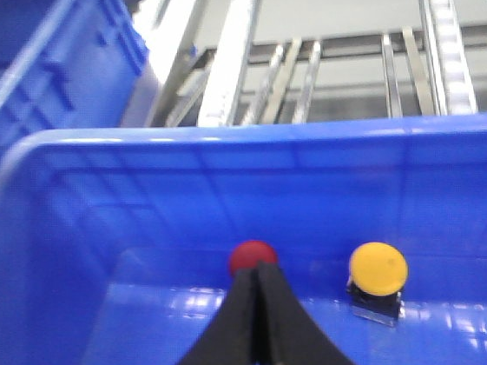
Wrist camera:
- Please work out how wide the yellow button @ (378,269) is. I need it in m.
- 0.036 metres.
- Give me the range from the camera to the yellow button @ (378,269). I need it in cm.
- 28.2 centimetres.
